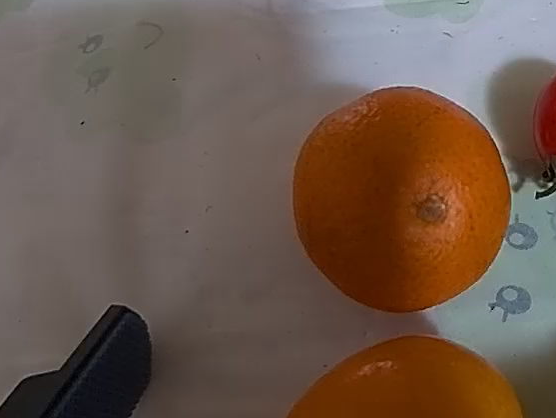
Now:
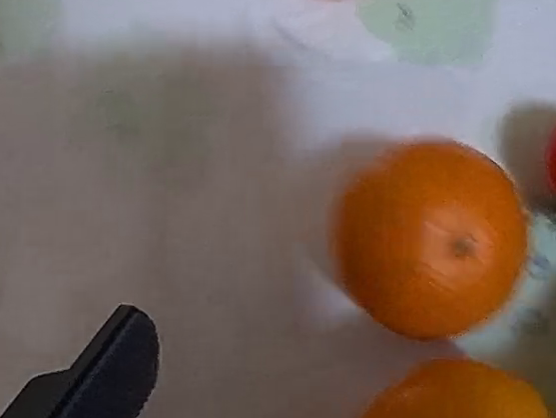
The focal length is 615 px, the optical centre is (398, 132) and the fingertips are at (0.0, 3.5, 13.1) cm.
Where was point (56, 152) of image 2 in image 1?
[25, 98]
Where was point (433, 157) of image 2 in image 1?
[405, 108]
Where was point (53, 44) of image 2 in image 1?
out of view
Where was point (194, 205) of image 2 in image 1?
[160, 156]
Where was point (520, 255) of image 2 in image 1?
[501, 223]
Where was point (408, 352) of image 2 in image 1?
[370, 323]
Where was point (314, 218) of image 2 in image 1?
[282, 173]
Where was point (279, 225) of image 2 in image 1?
[246, 180]
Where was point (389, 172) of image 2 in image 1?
[357, 123]
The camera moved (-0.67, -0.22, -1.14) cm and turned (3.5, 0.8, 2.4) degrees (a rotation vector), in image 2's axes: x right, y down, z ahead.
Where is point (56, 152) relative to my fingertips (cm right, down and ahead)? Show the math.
Same point in image 1: (25, 98)
Lens distortion: too large to triangulate
Depth by eye ≈ 15.8 cm
Right of the camera ≈ -9.9 cm
Down from the camera ≈ 0.6 cm
From the fingertips = (right, down, depth) - fingertips = (-9.9, 0.6, 15.8) - (0.0, 3.5, 13.1) = (-9.9, -2.9, 2.7) cm
If I closed now, would that point be between the fingertips? no
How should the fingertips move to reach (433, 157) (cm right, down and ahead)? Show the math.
Same point in image 1: (405, 108)
Lens distortion: small
Without the rotation = (405, 108) rotated by (-3.5, -0.8, -2.4) degrees = (396, 145)
Disparity in x = 396 - 433 = -37 px
Pixels from centre = 396 - 398 = -2 px
Depth = (focal length * move right - pixels from centre * move ahead) / disparity = (615 * (-0.67) - (-2) * (-1.14)) / (-37) = (-412.05 - 2.28) / (-37) = -414.33 / (-37) = 11.2 cm
Right of the camera = (x - centre x) * depth / focal length = (433 - 398) * 11.2 / 615 = 0.6 cm
Down from the camera = (y - centre y) * depth / focal length = (157 - 132) * 11.2 / 615 = 0.5 cm
From the fingertips = (right, down, depth) - fingertips = (0.6, 0.5, 11.2) - (0.0, 3.5, 13.1) = (0.6, -3.0, -1.9) cm
If I closed now, would that point be between the fingertips? no
